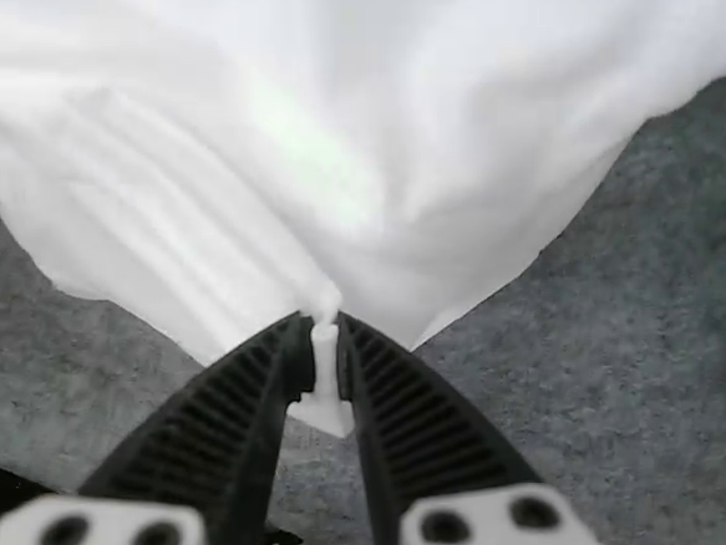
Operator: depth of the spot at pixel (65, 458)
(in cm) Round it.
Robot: 23 centimetres
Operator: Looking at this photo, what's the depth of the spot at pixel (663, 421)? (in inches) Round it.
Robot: 7 inches
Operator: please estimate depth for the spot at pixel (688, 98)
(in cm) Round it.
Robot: 12 centimetres
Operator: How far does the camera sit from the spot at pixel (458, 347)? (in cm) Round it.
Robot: 18 centimetres
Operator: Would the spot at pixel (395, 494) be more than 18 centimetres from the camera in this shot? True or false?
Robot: false
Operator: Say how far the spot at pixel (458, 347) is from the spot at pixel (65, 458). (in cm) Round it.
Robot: 17 centimetres
